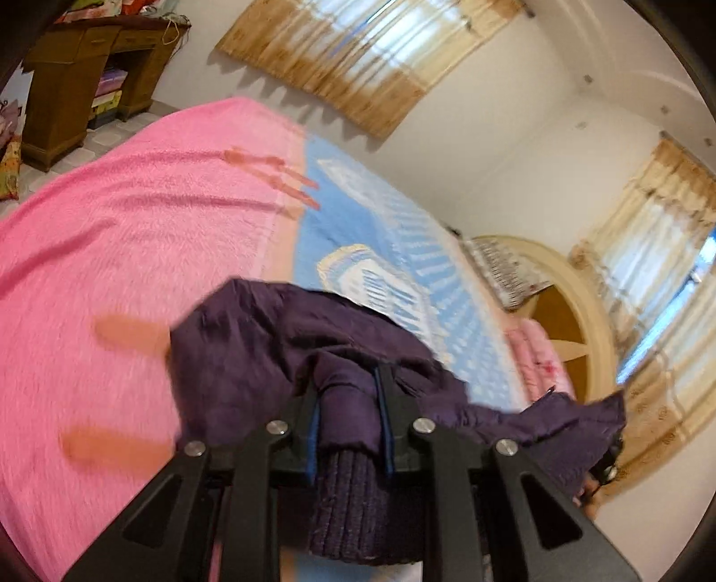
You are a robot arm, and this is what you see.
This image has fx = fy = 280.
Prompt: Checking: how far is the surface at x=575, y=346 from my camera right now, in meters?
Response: 1.04 m

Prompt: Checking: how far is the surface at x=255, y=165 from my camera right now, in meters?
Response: 0.48 m

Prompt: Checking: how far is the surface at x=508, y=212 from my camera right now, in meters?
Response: 1.84 m

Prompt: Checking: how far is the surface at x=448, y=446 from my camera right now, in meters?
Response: 0.06 m

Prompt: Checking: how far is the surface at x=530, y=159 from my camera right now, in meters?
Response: 1.76 m

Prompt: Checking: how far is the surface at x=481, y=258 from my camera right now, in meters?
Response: 1.43 m

